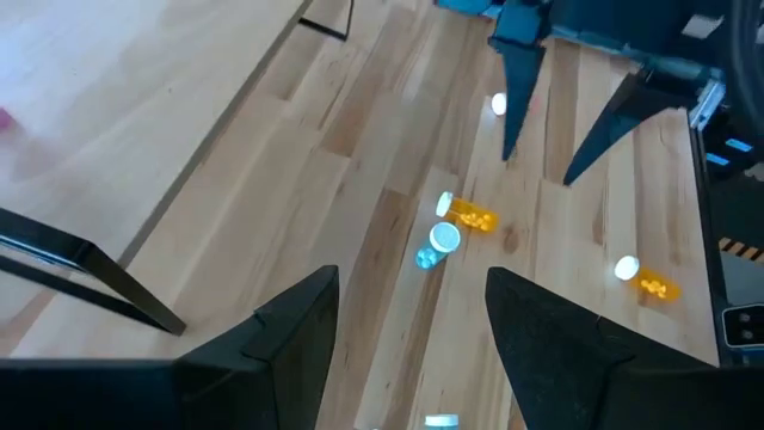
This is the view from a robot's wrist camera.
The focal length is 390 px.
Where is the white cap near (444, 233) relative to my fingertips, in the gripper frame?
right 43 mm, down 76 mm, forward 226 mm
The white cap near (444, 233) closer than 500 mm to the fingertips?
yes
